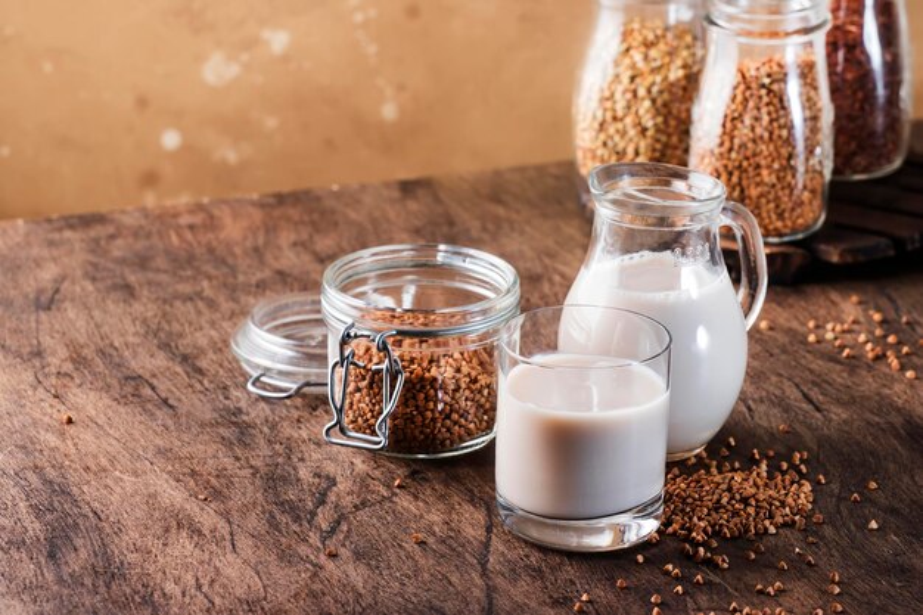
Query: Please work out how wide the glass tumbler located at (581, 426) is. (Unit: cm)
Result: 7.9 cm
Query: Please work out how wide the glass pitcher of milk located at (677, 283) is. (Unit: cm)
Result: 10.3 cm
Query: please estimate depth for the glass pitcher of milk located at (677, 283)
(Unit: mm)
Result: 1040 mm
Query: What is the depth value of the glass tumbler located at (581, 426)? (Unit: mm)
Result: 954 mm
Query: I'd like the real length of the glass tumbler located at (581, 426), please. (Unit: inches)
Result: 4.6 in
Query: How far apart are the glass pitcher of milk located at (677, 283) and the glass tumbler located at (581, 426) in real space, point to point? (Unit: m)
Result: 0.121 m
